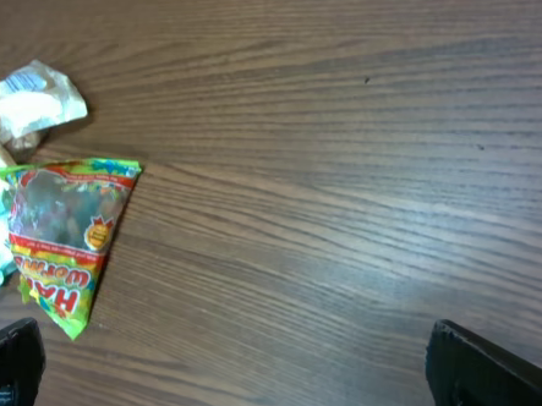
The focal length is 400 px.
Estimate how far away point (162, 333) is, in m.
0.34
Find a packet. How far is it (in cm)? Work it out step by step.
Location: (66, 197)
Edge pixels: (66, 161), (82, 329)
Size in the image = sqrt((82 - 66)**2 + (329 - 161)**2) = 169 px
Actual size ~ 15.8 cm
Depth = focal length * actual size / size in the image = 400 * 15.8 / 169 = 37.4 cm
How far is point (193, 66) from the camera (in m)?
0.37
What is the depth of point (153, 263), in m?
0.35
